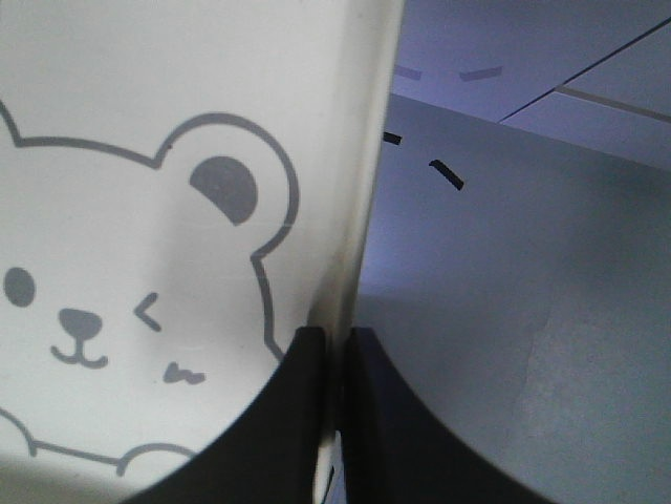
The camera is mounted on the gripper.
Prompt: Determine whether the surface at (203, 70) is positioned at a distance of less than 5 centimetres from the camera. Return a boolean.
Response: false

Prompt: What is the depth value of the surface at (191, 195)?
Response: 12.3 centimetres

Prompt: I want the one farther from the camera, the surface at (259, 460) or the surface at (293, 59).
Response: the surface at (293, 59)

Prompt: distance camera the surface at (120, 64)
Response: 11.9 centimetres

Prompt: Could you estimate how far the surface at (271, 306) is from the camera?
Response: 12.6 centimetres

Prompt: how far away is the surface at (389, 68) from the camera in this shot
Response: 12.5 centimetres

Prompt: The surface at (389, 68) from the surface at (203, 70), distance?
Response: 4.3 centimetres

